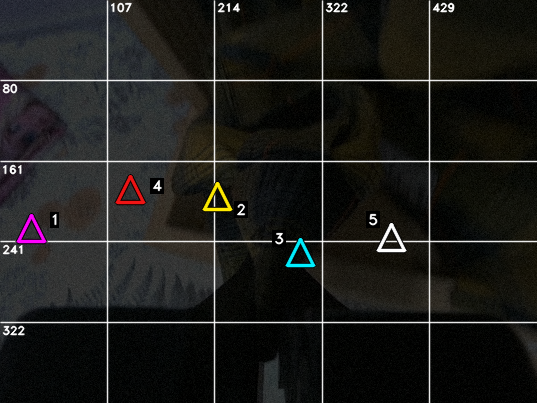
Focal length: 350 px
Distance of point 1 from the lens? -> 33.6 centimetres
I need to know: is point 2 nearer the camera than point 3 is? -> no
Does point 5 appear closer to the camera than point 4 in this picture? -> yes
